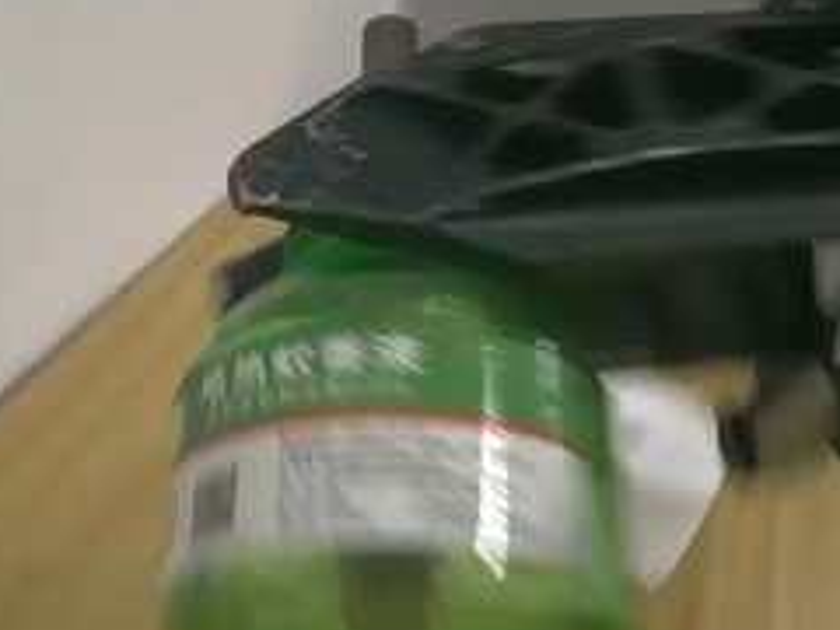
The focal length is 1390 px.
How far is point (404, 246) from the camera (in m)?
0.13
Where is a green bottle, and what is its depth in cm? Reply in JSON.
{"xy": [400, 509], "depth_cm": 11.0}
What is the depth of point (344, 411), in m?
0.12
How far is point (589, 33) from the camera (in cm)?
13.8
